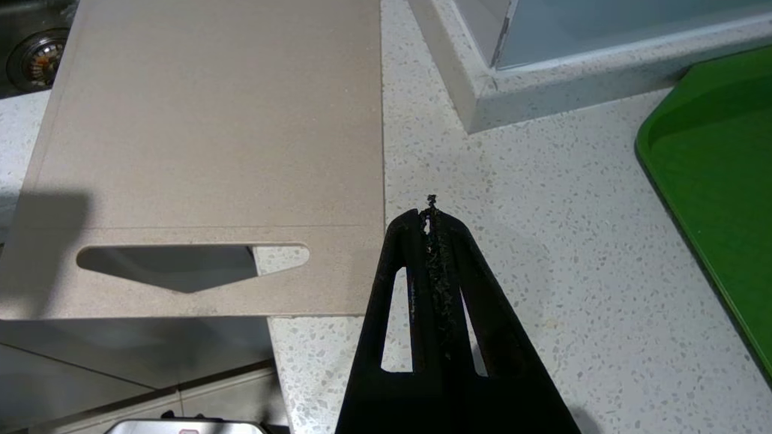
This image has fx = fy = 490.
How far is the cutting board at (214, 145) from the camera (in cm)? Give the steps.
True size ≈ 25.1 cm
Opposite edges: (35, 145), (381, 145)
Size in the image = 381 - 35 = 346 px
Depth = focal length × true size / size in the image = 490 × 25.1 / 346 = 35.5 cm
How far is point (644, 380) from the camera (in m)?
0.292
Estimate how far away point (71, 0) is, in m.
0.687
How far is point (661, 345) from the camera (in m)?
0.301
